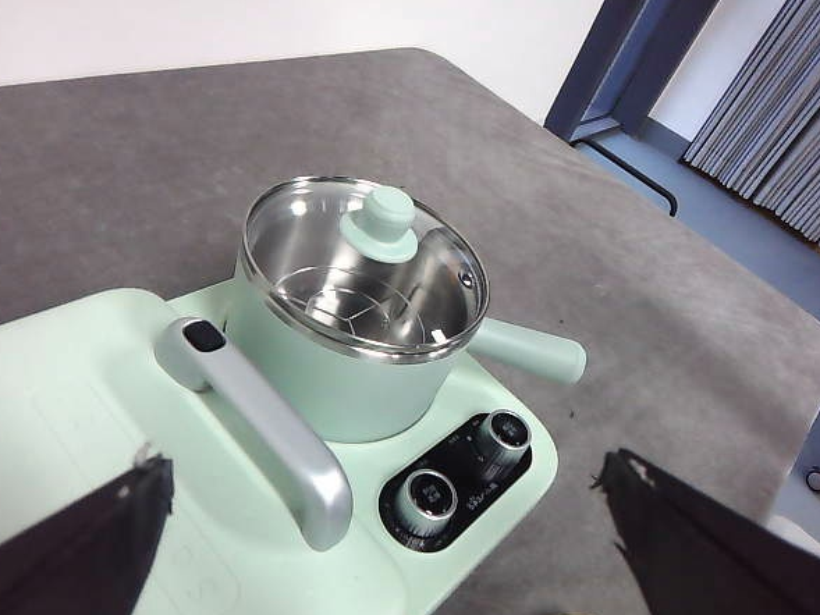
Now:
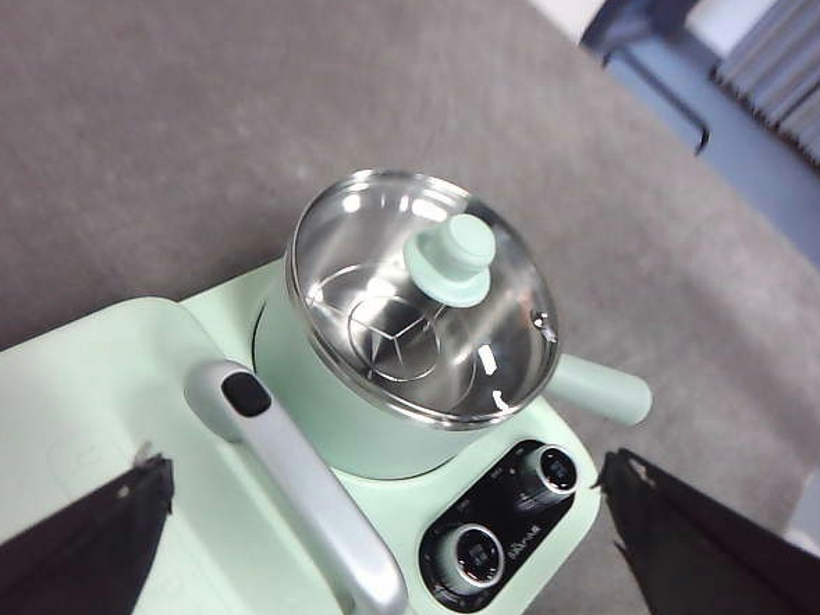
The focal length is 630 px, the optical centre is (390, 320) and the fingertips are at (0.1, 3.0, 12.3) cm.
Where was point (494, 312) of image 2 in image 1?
[430, 280]
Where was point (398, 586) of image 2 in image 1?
[342, 487]
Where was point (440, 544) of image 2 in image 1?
[397, 490]
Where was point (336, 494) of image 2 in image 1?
[286, 412]
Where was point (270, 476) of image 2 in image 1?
[230, 407]
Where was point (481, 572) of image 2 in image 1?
[435, 507]
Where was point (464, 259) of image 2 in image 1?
[388, 217]
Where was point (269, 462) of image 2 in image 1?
[226, 390]
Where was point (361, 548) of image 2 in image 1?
[307, 454]
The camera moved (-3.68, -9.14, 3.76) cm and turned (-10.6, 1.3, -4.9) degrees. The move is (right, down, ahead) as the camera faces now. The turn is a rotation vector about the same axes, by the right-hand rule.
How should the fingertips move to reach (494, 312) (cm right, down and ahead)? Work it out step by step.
Match in image 1: (430, 280)
Lens distortion: small
With the camera's turn undone = (430, 280) rotated by (10.6, -1.3, 4.9) degrees = (425, 164)
Disparity in y = 164 - 312 = -148 px
Pixels from centre = 164 - 320 = -156 px
Depth = (focal length * move down - pixels from centre * move ahead) / disparity = (630 * (-9.14) - (-156) * 3.76) / (-148) = (-5758.2 - (-586.56)) / (-148) = -5171.64 / (-148) = 34.9 cm
Right of the camera = (x - centre x) * depth / focal length = (494 - 390) * 34.9 / 630 = 5.8 cm
Down from the camera = (y - centre y) * depth / focal length = (312 - 320) * 34.9 / 630 = -0.4 cm
From the fingertips = (right, down, depth) - fingertips = (5.8, -0.4, 34.9) - (0.1, 3.0, 12.3) = (5.7, -3.4, 22.6) cm
Is that point where the fingertips would close? no
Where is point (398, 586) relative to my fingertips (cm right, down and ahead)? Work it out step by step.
Match in image 1: (342, 487)
Lens distortion: small
With the camera's turn undone = (342, 487) rotated by (10.6, -1.3, 4.9) degrees = (320, 362)
Disparity in y = 362 - 586 = -224 px
Pixels from centre = 362 - 320 = 42 px
Depth = (focal length * move down - pixels from centre * move ahead) / disparity = (630 * (-9.14) - 42 * 3.76) / (-224) = (-5758.2 - 157.92) / (-224) = -5916.12 / (-224) = 26.4 cm
Right of the camera = (x - centre x) * depth / focal length = (398 - 390) * 26.4 / 630 = 0.3 cm
Down from the camera = (y - centre y) * depth / focal length = (586 - 320) * 26.4 / 630 = 11.1 cm
From the fingertips = (right, down, depth) - fingertips = (0.3, 11.1, 26.4) - (0.1, 3.0, 12.3) = (0.2, 8.1, 14.1) cm
Is that point where the fingertips would close? no
